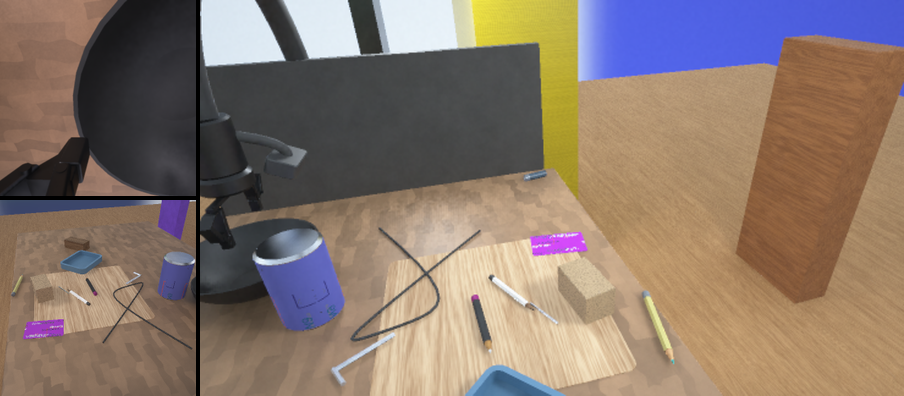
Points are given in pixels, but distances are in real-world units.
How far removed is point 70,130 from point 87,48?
4.65 inches

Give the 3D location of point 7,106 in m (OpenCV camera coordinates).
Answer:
(-0.093, 0.009, 0.183)

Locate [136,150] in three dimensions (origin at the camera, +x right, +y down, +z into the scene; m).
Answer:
(0.038, 0.052, 0.155)

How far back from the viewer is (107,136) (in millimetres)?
141

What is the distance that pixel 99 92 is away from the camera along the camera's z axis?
12.7cm

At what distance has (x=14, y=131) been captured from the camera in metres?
0.198

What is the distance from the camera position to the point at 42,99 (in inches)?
6.82

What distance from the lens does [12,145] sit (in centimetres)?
20.8

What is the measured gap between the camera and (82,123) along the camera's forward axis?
117 millimetres

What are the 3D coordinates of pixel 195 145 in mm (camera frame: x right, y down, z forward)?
(102, 49, 155)

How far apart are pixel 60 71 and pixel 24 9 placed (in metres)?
0.055

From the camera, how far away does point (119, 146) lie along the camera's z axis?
14.8cm

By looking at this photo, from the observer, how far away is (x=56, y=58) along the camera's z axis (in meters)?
0.151

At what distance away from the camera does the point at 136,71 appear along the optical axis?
0.140 m
